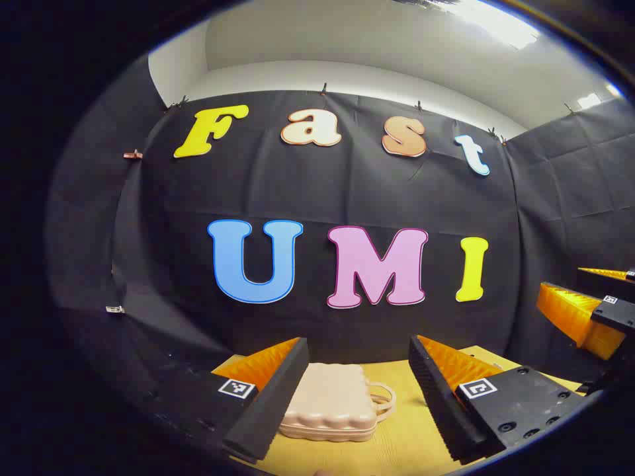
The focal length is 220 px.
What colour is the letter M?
Pinkish purple

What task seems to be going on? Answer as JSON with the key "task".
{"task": "reaching toward a small case on the table with a gripper, perhaps to pick it up or open it"}

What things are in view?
In view are gripper fingers with square markers, a small case with a handle, a wooden tabletop, colourful letters, a black cloth backdrop, clips, a pale wall and ceiling lights.

Assess if the spot at (278, 118) is at a larger distance from the camera than the handle at pixel (383, 400). Write 1 for yes and 0 for no.
1

need distance the handle at pixel (383, 400) to the spot at (211, 314)
No need to be exact. Don't use digits.
sixty-eight centimetres

